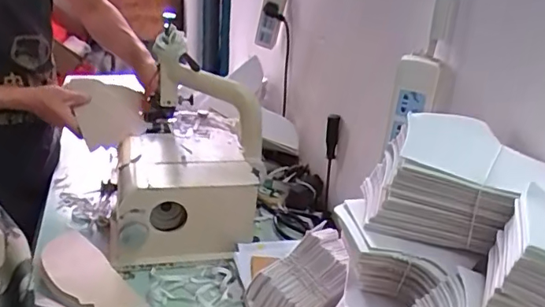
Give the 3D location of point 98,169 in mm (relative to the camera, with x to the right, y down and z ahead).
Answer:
(-368, 34, 1105)

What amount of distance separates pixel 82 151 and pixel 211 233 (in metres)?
0.423

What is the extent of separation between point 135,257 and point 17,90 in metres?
0.376

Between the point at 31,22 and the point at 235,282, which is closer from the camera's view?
the point at 235,282

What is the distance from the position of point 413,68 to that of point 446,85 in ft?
0.151

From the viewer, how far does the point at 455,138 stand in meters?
0.524

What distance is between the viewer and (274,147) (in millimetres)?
1159

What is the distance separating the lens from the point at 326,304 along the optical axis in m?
0.685

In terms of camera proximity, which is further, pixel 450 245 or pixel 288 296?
pixel 288 296

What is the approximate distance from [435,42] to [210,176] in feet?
1.331

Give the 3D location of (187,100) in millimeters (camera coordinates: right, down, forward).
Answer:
(-169, -106, 1041)

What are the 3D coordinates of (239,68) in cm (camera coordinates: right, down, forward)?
(-9.8, -24.8, 152.6)

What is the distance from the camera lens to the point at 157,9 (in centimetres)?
261.8

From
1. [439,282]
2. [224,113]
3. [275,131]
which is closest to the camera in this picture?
[439,282]

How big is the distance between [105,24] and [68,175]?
0.338m

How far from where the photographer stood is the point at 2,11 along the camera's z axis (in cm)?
90.1

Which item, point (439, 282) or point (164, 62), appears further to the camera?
point (164, 62)

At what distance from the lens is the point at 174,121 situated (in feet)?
3.364

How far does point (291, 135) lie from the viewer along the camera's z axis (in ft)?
3.752

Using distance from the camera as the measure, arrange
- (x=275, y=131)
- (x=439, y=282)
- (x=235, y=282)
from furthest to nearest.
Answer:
(x=275, y=131) > (x=235, y=282) > (x=439, y=282)

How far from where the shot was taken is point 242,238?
881mm

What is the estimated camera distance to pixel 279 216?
3.305ft

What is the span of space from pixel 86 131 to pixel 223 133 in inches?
9.95
